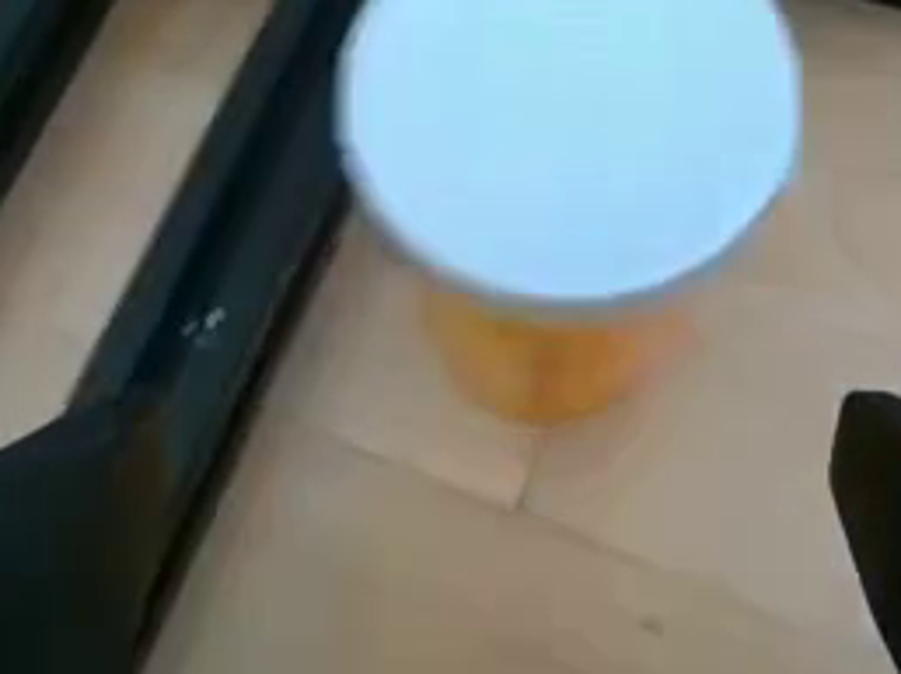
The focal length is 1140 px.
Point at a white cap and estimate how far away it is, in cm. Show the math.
Location: (570, 96)
Edges: (340, 103), (797, 103)
Apparent size = 797 - 340 = 457 px
Real size ≈ 4.5 cm
Distance from the camera = focal length × real size / apparent size = 1140 × 4.5 / 457 = 11.2 cm
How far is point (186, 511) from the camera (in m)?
0.162
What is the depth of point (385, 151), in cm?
11.3
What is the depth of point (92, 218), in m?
0.188
